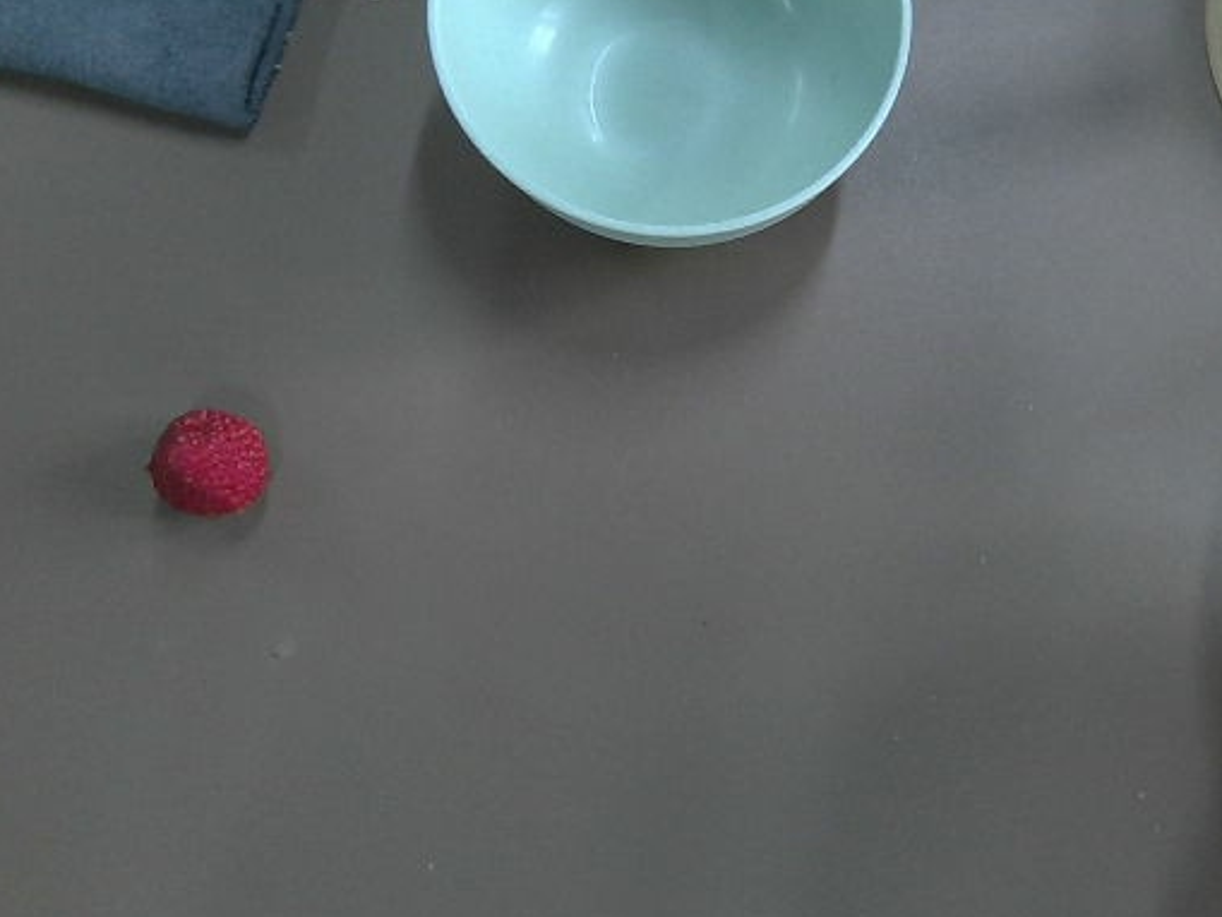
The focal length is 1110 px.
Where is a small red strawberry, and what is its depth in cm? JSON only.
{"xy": [207, 469], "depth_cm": 30.8}
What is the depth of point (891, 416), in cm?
34.9
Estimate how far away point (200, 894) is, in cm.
31.5
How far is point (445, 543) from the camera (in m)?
0.336
